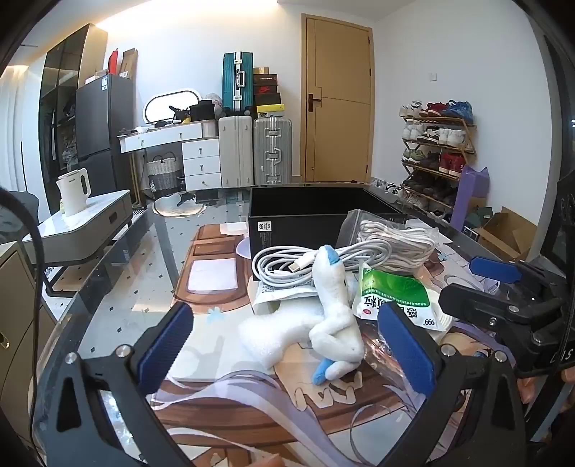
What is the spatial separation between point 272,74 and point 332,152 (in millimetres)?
1164

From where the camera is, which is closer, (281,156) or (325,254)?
(325,254)

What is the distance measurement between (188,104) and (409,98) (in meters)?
2.25

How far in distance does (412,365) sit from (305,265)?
4.90 inches

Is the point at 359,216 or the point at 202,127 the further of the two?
the point at 202,127

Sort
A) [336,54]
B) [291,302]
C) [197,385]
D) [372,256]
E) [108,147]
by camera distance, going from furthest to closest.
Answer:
[336,54], [108,147], [372,256], [291,302], [197,385]

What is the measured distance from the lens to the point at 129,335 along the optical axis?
0.509 ft

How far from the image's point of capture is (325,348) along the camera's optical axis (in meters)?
0.13

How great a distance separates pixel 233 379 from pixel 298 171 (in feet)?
8.29

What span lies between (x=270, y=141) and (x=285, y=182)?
1.344ft

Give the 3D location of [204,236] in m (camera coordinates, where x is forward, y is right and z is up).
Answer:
(0.331, -0.128, 0.003)

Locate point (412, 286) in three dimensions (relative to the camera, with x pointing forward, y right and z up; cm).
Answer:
(16.7, 11.0, -4.2)

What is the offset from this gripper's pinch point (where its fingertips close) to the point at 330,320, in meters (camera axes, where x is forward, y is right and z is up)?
(0.005, 0.029, -0.019)

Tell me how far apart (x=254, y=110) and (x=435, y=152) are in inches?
63.98

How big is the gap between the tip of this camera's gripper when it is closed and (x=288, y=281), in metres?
0.05

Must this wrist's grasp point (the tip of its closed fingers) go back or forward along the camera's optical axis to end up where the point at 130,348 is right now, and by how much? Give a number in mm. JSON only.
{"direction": "back", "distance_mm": 70}

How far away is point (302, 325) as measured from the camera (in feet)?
0.50

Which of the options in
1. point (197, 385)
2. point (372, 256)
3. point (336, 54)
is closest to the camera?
point (197, 385)

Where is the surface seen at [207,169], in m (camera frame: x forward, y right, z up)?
(1.846, -0.718, 0.628)

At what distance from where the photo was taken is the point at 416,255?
0.21 m

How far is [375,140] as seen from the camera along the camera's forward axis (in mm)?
2416

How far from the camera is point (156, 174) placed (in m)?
1.80

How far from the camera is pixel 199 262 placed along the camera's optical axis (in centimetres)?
26.6

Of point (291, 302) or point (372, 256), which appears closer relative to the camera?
point (291, 302)

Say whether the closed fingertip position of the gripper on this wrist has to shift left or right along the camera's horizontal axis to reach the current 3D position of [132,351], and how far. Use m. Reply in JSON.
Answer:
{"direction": "left", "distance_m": 0.057}

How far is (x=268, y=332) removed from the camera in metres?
0.15

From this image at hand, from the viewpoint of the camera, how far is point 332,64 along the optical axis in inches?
75.50
